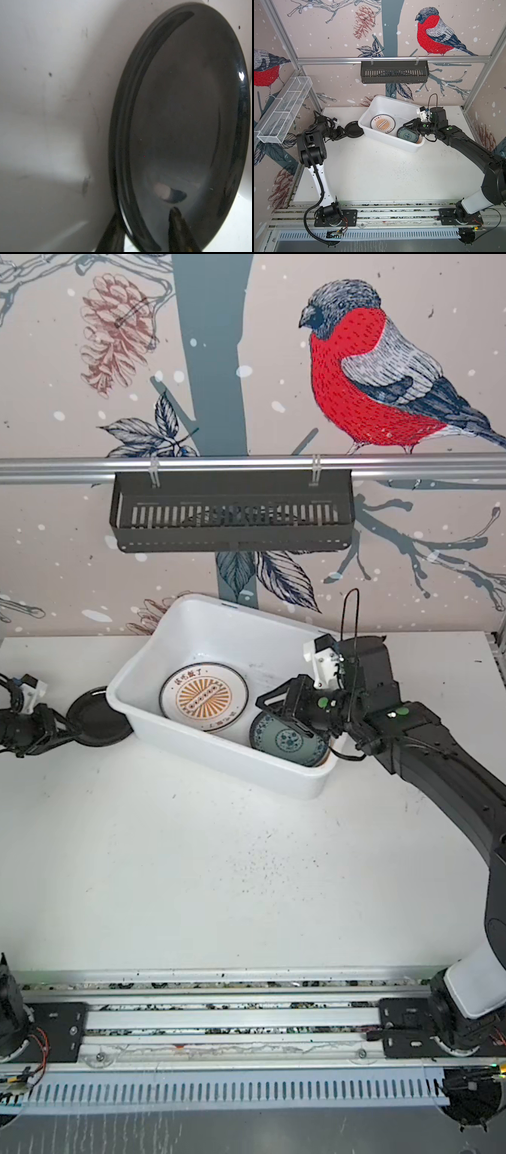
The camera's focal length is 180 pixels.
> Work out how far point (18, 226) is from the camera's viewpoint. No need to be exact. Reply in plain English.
Maybe 7 cm.
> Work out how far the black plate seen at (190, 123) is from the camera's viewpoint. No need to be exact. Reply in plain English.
Maybe 11 cm.
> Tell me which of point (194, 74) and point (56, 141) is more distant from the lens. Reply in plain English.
Point (194, 74) is deeper.
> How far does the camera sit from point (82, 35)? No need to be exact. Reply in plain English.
7 cm.
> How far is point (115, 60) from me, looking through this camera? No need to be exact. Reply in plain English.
Estimated at 8 cm.
